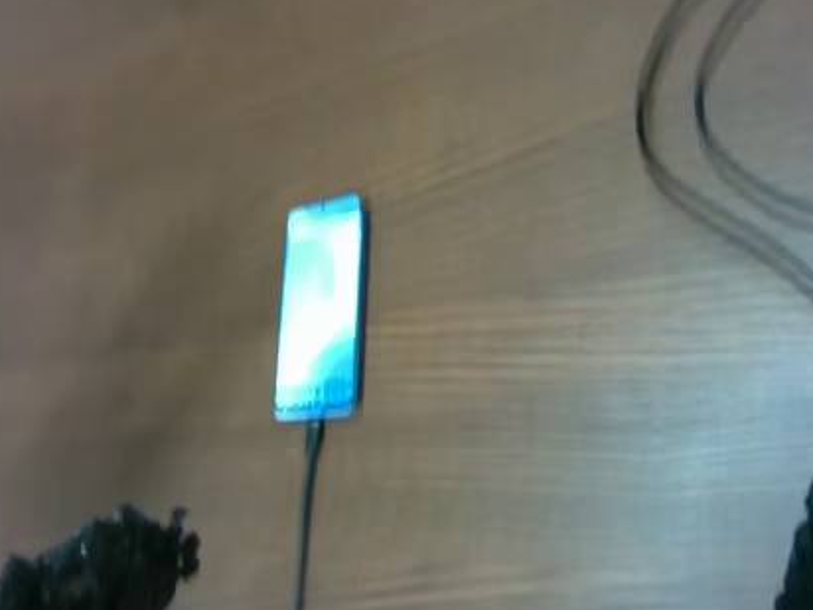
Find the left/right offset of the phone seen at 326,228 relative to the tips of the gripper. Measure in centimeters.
left: 12.6 centimeters

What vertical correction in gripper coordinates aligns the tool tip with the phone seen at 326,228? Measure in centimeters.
down: 7.6 centimeters

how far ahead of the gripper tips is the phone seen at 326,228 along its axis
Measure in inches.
roughly 15.9 inches

